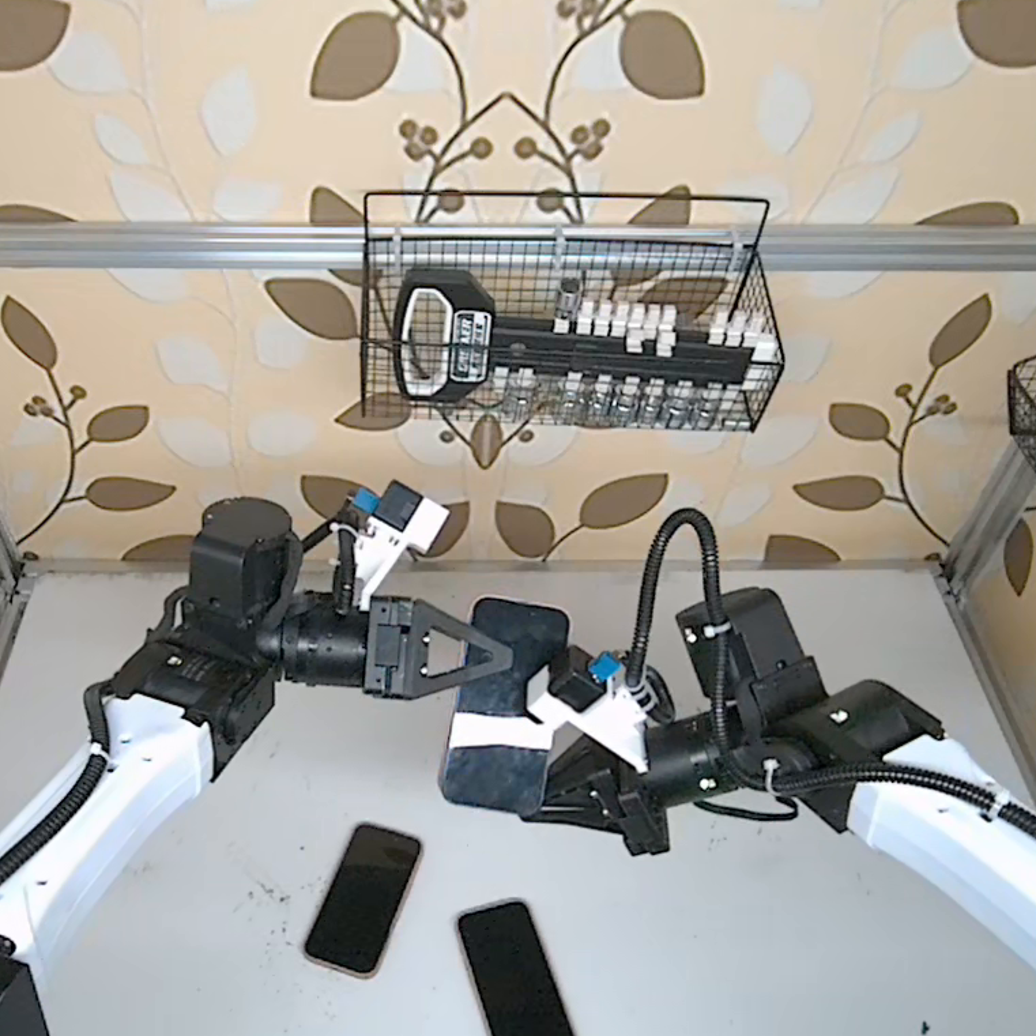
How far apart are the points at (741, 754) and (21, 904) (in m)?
0.412
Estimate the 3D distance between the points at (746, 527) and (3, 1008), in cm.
102.4
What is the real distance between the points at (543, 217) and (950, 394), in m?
0.488
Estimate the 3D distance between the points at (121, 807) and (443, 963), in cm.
47.0
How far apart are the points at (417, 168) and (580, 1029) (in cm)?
77.2
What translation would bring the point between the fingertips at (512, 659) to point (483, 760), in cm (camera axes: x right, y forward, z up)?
-1.9, 0.3, -6.9
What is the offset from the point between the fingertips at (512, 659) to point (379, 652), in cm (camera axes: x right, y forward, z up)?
-9.0, -4.7, 0.4
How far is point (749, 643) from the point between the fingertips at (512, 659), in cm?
15.6
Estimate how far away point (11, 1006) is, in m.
0.434
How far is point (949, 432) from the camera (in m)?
1.100
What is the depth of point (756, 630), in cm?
62.2
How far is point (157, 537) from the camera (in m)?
1.236
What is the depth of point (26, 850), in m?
0.482
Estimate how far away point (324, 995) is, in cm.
89.8
